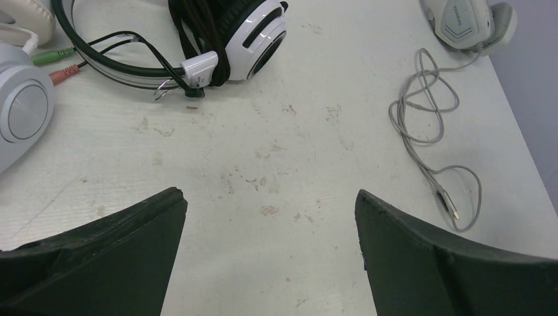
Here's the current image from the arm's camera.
(1) Are you pointing at the black ear cup at (233,18) closely enough that the miss is under 0.74in? Write 1 for yes and 0 for no.
Solution: 0
(2) My fingers vs the small white headphones at (27,21): how far apart, left to right? Answer in inches. Tell me briefly.
Solution: About 7.5in left.
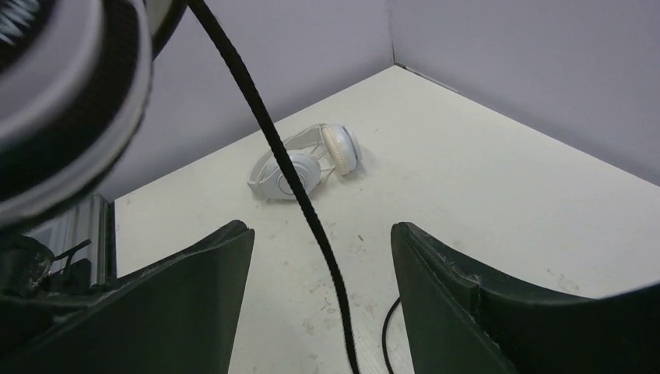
(3) My fingers vs the small white headphones: how far apart, left to right? Answer in inches. Tell me briefly.
Solution: About 3.5in left.
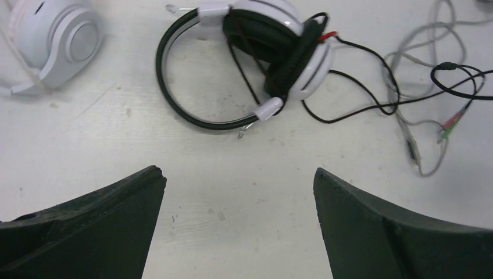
(4) My fingers vs the black ear cup at (272,40): how far apart, left to right? Answer in inches. Tell me briefly.
Solution: About 1.3in right.
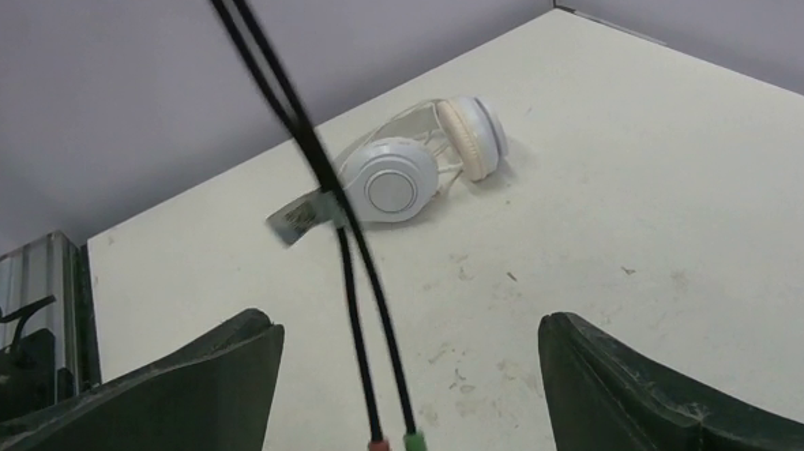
(5) My fingers vs the small white headphones: how far apart, left to right? Answer in inches. Tell me briefly.
Solution: About 0.9in left.
